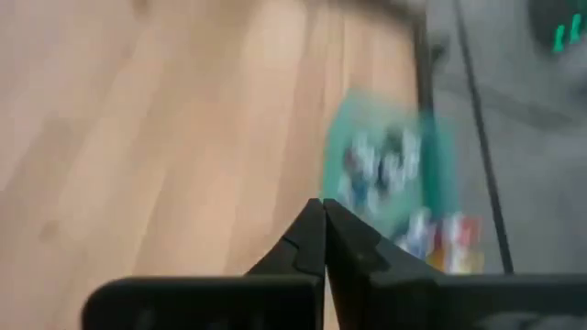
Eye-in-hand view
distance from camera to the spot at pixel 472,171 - 1.89 meters.
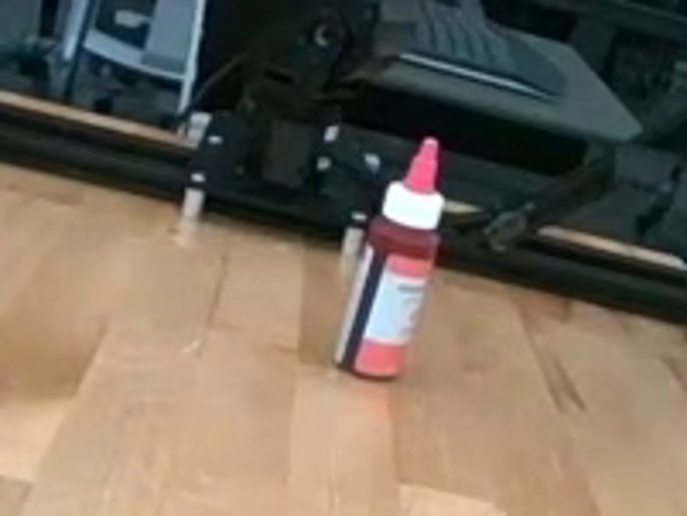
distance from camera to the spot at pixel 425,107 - 1.05 meters.
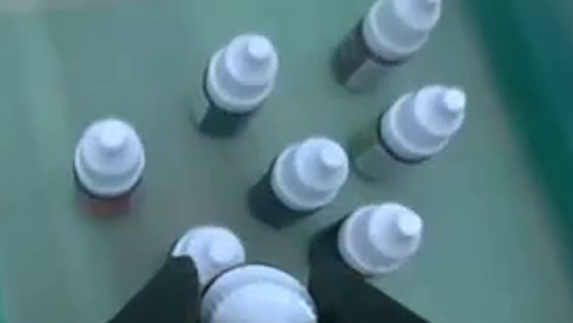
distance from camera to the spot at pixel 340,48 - 0.22 meters.
